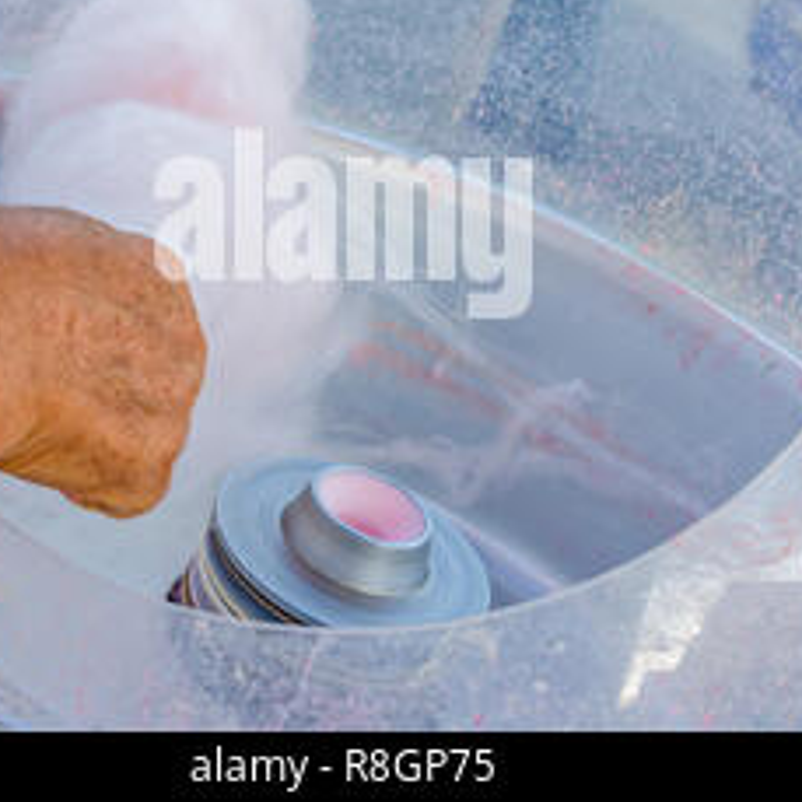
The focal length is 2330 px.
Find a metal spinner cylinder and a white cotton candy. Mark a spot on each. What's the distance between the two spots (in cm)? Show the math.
Metal spinner cylinder: at (330, 551), depth ≈ 103.9 cm
White cotton candy: at (113, 166), depth ≈ 108.0 cm
Offset across the image ≈ 20.0 cm
Depth offset = 108.0 - 103.9 = 4.1 cm
Total distance = sqrt(offset across the image^2 + depth offset^2) = sqrt(20.0^2 + 4.1^2) = 20.4 cm
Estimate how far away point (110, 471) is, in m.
0.904
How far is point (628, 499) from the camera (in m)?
1.275
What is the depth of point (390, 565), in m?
1.043
